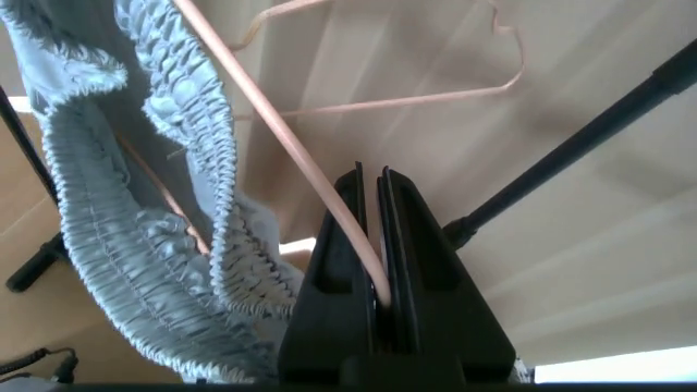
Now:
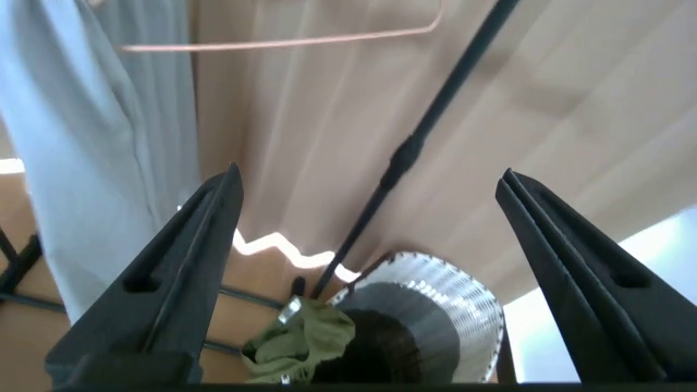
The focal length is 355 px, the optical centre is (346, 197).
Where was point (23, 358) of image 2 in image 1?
[63, 321]
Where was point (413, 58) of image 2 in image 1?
[488, 111]
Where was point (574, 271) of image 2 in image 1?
on the gripper
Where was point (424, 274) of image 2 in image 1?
hidden
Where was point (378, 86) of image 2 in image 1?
[442, 132]
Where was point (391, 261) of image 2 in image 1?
hidden
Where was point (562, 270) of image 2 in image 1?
on the gripper
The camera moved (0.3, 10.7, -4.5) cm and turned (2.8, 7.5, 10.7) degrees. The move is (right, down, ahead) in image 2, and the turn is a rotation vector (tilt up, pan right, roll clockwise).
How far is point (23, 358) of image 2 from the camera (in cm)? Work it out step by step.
Match in image 1: (63, 321)
Lens distortion: small
Corrected for the turn = (63, 321) rotated by (-2.8, -7.5, -10.7) degrees = (5, 421)
Shift in y = 421 - 358 = 63 px
Pixels from centre = 421 - 197 = 224 px
Depth = (focal length × move down - pixels from centre × move ahead) / shift = (355 × 10.7 - 224 × (-4.5)) / 63 = (3798.5 - (-1008)) / 63 = 4806.5 / 63 = 76.3 cm
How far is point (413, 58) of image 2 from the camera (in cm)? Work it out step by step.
Match in image 1: (488, 111)
Lens distortion: small
Corrected for the turn = (488, 111) rotated by (-2.8, -7.5, -10.7) degrees = (420, 113)
Shift in y = 113 - 58 = 55 px
Pixels from centre = 113 - 197 = -84 px
Depth = (focal length × move down - pixels from centre × move ahead) / shift = (355 × 10.7 - (-84) × (-4.5)) / 55 = (3798.5 - 378) / 55 = 3420.5 / 55 = 62.2 cm
